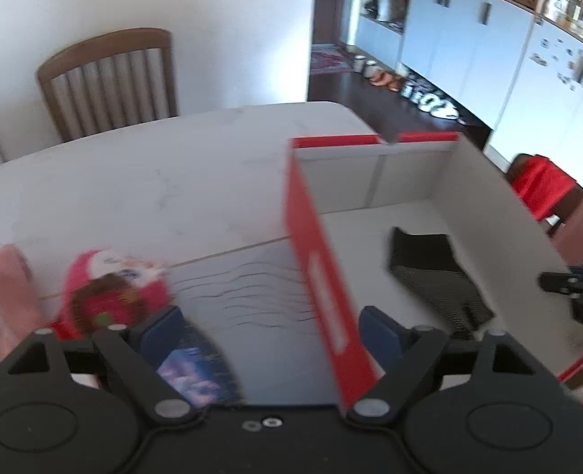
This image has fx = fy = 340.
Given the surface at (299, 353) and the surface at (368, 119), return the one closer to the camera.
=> The surface at (299, 353).
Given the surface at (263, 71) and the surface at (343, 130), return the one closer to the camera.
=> The surface at (343, 130).
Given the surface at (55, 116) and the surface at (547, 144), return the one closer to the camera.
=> The surface at (55, 116).
